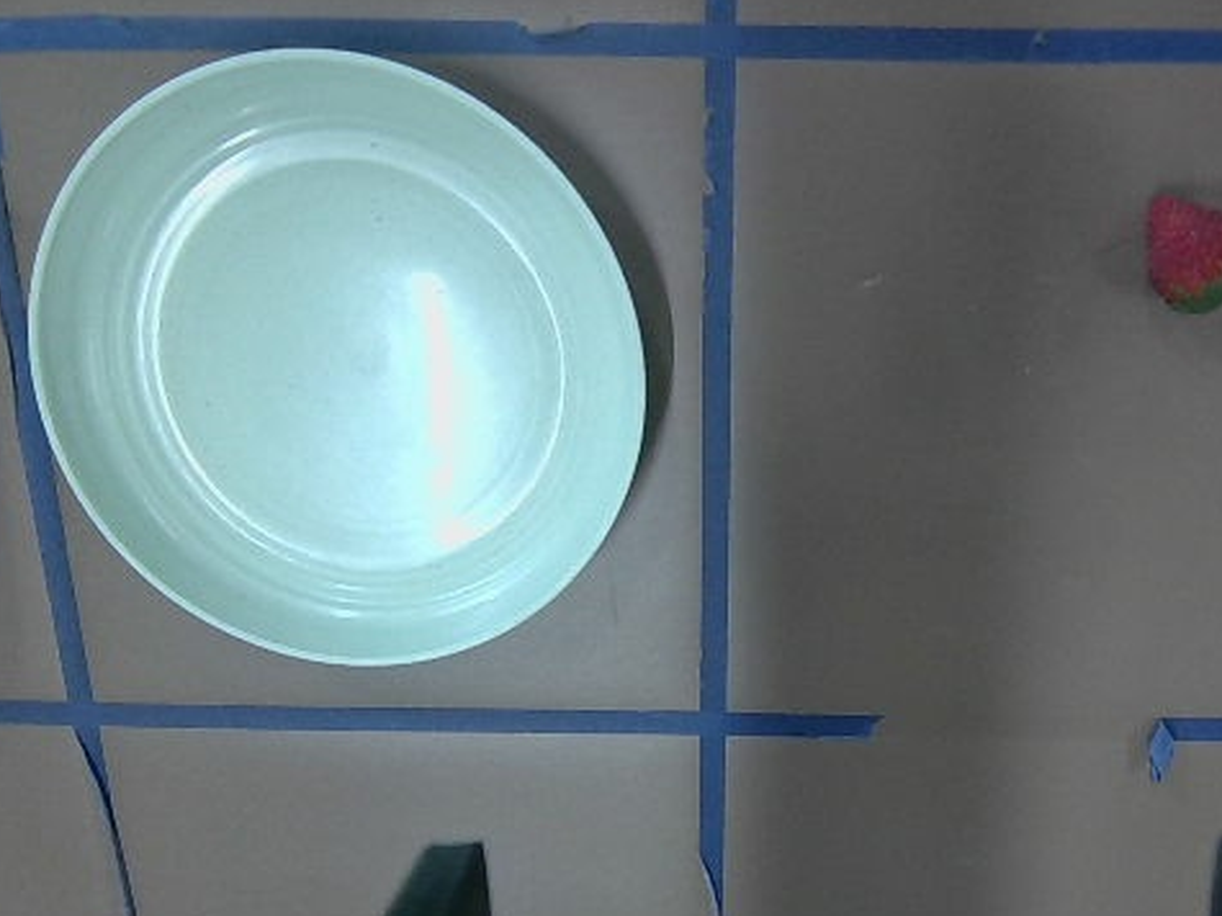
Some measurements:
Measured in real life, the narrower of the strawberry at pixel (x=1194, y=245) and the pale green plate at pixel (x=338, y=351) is the strawberry.
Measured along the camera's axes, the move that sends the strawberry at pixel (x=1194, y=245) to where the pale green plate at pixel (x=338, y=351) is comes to 28 cm to the left, 3 cm down and 3 cm forward.
